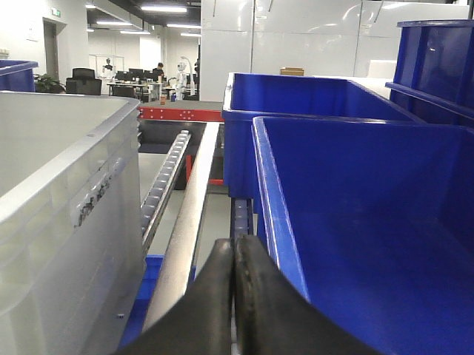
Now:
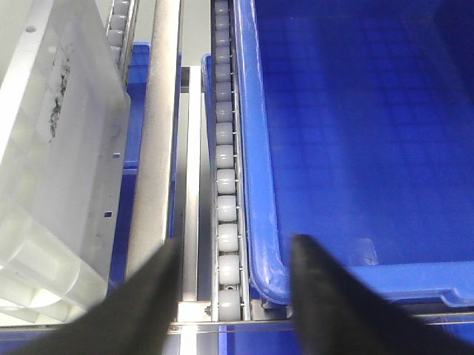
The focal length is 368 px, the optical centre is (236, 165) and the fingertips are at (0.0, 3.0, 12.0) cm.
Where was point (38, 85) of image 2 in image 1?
[82, 173]
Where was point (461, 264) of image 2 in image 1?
out of view
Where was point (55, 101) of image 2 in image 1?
[90, 199]
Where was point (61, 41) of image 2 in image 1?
[109, 160]
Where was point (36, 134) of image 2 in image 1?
[67, 210]
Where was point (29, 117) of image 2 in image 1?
[68, 188]
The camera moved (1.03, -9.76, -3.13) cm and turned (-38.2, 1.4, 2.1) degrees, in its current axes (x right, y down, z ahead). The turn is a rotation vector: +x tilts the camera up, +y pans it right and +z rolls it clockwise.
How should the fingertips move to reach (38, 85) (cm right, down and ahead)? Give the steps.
Match in image 1: (82, 173)
Lens distortion: small
Corrected for the turn = (82, 173) rotated by (38.2, -1.4, -2.1) degrees = (27, -105)
Disparity in y = -105 - 85 = -190 px
Pixels from centre = -105 - 165 = -270 px
Depth = (focal length * move down - pixels from centre * move ahead) / disparity = (368 * (-9.76) - (-270) * (-3.13)) / (-190) = (-3591.68 - 845.1) / (-190) = -4436.78 / (-190) = 23.4 cm
Right of the camera = (x - centre x) * depth / focal length = (38 - 236) * 23.4 / 368 = -12.6 cm
Down from the camera = (y - centre y) * depth / focal length = (85 - 165) * 23.4 / 368 = -5.1 cm
Offset = (right, down, depth) - fingertips = (-12.6, -5.1, 23.4) - (0.0, 3.0, 12.0) = (-12.6, -8.1, 11.4) cm
Between the fingers? no
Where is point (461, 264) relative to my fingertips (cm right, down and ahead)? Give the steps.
Match in image 1: out of view, so can't triangulate
Depth ~ 22.8 cm
Right of the camera = (x - centre x) * depth / focal length = (461 - 236) * 22.8 / 368 = 13.9 cm
Down from the camera = (y - centre y) * depth / focal length = (264 - 165) * 22.8 / 368 = 6.1 cm
Offset = (right, down, depth) - fingertips = (13.9, 6.1, 22.8) - (0.0, 3.0, 12.0) = (13.9, 3.1, 10.8) cm
Between the fingers? no
